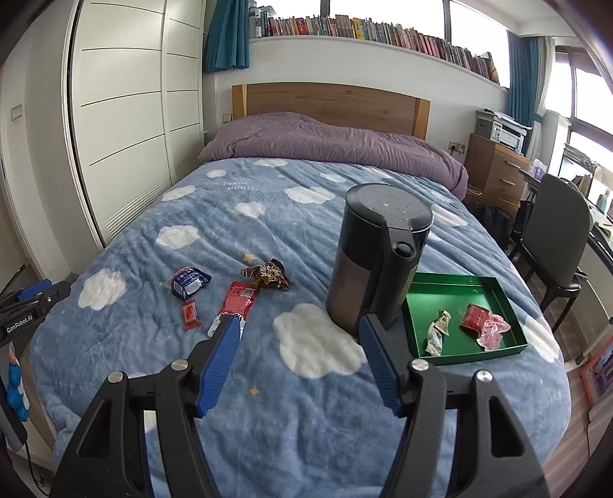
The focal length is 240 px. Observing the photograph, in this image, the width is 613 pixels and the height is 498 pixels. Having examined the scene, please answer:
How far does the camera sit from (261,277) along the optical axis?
0.45 meters

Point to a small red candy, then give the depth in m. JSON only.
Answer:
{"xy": [190, 314], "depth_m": 0.409}

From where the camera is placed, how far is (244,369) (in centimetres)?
34.2

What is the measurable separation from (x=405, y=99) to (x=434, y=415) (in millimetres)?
1988

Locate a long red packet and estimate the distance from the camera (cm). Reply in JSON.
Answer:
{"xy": [236, 301], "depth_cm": 44.5}

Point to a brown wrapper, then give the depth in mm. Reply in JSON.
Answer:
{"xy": [268, 275], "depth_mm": 461}

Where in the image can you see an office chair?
(552, 230)

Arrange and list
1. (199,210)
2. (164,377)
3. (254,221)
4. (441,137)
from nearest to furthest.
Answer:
1. (164,377)
2. (254,221)
3. (199,210)
4. (441,137)

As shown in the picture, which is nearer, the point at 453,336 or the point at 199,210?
the point at 453,336

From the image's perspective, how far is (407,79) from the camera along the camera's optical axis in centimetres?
131.1

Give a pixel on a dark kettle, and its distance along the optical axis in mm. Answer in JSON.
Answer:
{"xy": [377, 257], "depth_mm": 292}

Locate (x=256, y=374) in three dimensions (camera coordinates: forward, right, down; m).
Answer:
(0.334, -0.067, 0.185)

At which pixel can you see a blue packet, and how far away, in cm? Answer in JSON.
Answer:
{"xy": [189, 282], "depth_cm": 45.0}

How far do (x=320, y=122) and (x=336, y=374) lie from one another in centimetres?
177.3

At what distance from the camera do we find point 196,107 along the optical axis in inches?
58.88

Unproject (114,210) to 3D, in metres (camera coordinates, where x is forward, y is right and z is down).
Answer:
(0.927, -0.953, -0.238)

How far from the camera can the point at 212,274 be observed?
509mm

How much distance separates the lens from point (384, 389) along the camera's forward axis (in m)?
0.08

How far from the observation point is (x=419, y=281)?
1.634ft

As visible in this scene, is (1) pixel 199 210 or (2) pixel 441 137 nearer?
(1) pixel 199 210

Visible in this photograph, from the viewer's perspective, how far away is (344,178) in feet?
3.32

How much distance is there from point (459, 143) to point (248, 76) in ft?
6.15

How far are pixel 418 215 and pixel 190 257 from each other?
510mm
